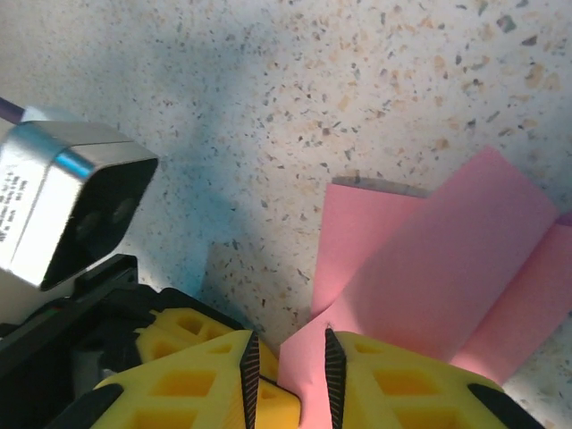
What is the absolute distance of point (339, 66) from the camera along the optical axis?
0.120 meters

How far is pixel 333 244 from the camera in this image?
125mm

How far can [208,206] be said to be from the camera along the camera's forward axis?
17.2cm

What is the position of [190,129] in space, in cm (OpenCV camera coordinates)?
(-4.9, -4.6, 17.9)

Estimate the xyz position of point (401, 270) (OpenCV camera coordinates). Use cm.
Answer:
(3.5, 1.6, 10.7)

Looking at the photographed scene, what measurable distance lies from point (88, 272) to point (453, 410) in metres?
0.150

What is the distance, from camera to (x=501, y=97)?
3.51 inches

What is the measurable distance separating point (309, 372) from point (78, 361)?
0.079m

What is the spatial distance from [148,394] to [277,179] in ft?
0.312

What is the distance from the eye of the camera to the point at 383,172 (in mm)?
111

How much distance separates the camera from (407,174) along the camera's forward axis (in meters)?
0.107

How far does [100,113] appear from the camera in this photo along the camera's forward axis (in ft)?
0.825

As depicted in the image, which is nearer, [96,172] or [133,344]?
[96,172]

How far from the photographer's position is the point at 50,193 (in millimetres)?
91

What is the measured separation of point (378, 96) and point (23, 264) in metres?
0.116

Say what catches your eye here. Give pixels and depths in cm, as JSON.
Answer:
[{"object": "pink paper", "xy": [429, 269], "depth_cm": 10.2}]
